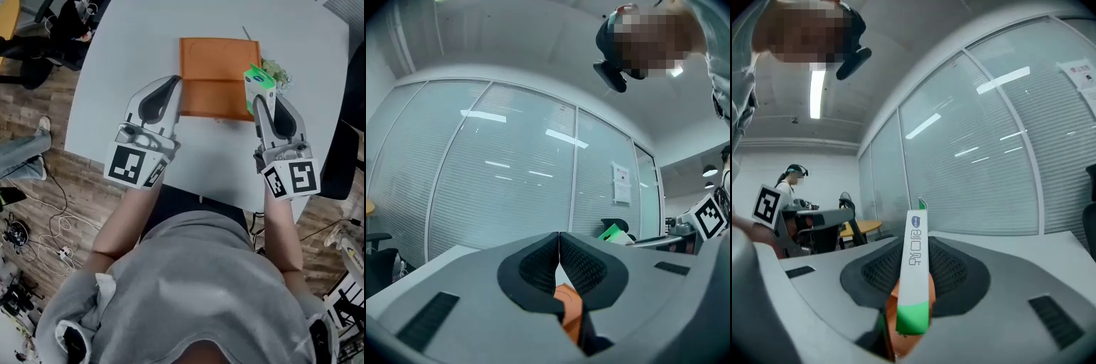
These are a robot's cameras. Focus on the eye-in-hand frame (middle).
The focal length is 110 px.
- Which is nearer to the camera, would you say: the surface at 580,192 or the surface at 646,198?
= surface at 580,192
- Which is nearer to the camera, would you say: the surface at 554,121 or the surface at 492,179?
= surface at 492,179
- Which is nearer to the camera, would you say: the surface at 480,198 or the surface at 490,113?
= surface at 480,198
